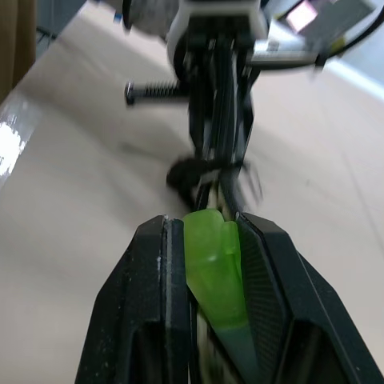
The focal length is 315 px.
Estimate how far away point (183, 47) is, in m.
0.189
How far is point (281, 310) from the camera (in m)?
0.061
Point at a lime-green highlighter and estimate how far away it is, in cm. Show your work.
Pixel: (213, 276)
Opposite edges: (205, 210), (225, 350)
Apparent size = √((225 − 205)² + (350 − 210)²) = 141 px
True size ≈ 4.0 cm
Depth = focal length × true size / apparent size = 315 × 4.0 / 141 = 8.9 cm
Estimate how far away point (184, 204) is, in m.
0.251
